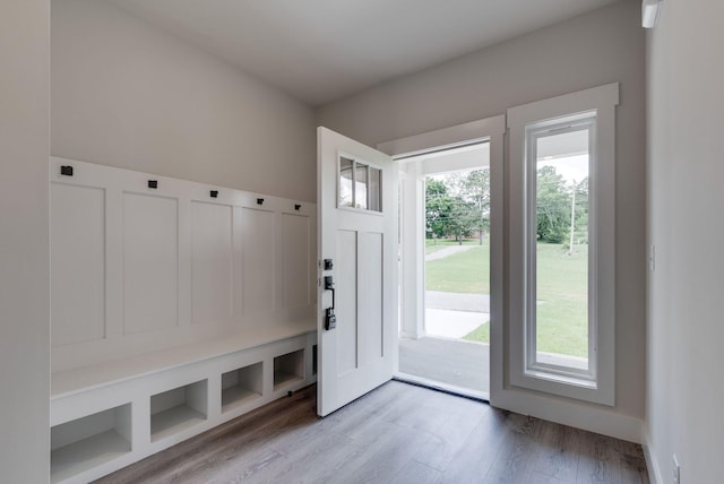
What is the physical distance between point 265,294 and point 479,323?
3688 millimetres

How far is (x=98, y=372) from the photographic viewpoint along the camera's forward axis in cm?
179

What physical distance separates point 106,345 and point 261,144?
193 centimetres

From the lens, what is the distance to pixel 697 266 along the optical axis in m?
1.01

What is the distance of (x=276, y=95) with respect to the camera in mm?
3164

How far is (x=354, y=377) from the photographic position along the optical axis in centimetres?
259

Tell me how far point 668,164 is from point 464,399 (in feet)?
6.58

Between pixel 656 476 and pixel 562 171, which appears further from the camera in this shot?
pixel 562 171

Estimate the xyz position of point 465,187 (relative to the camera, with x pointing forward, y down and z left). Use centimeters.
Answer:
(552, -91, -171)

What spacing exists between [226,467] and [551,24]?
3.40 meters

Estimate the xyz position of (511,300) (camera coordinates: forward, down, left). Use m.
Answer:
(2.39, 0.42, -1.07)

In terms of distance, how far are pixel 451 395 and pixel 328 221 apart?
1696mm

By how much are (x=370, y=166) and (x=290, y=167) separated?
933 mm

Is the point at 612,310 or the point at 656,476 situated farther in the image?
the point at 612,310

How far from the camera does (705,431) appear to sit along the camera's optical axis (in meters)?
0.92

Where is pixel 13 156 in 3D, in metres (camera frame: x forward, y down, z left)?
(1.13, -0.29, 1.18)

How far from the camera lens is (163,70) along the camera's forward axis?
7.69 ft

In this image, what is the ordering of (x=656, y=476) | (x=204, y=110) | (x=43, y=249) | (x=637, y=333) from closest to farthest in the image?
(x=43, y=249), (x=656, y=476), (x=637, y=333), (x=204, y=110)

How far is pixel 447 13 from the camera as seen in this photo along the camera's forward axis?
85.3 inches

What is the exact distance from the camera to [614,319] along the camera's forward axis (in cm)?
207

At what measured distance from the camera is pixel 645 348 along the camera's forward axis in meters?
1.99

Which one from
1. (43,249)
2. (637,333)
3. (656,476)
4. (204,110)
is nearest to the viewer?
(43,249)

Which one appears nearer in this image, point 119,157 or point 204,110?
point 119,157
